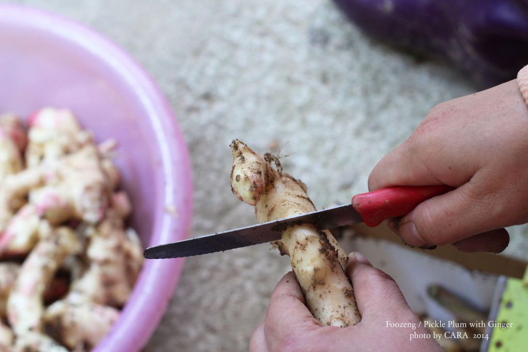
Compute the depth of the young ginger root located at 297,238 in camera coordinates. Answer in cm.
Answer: About 38.2 cm
